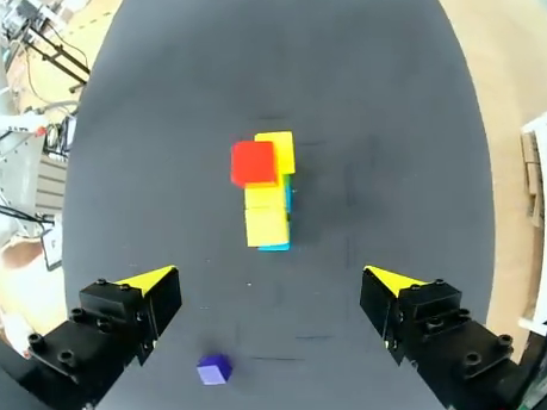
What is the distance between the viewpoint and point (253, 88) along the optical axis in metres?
0.30

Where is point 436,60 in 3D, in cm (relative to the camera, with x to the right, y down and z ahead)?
(24.3, -20.9, 26.9)

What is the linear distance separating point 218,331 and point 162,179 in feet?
0.69

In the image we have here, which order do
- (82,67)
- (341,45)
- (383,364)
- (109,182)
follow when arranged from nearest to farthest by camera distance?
(383,364), (341,45), (109,182), (82,67)

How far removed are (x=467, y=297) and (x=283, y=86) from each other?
0.37 meters

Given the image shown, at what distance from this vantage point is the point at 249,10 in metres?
0.32

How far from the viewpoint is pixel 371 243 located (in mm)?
270

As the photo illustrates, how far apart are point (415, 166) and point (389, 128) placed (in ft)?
0.19

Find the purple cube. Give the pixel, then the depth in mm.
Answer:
(213,367), 252 mm

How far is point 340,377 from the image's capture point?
260mm

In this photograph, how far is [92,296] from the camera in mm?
64

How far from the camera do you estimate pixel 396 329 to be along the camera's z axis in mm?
72

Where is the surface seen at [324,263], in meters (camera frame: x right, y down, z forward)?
(0.057, 0.067, 0.276)

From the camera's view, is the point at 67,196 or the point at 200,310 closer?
the point at 200,310

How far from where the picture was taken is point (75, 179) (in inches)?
13.36

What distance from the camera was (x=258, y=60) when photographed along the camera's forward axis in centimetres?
30.7

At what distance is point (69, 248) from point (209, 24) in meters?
0.45

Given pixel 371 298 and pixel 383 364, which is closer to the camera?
pixel 371 298
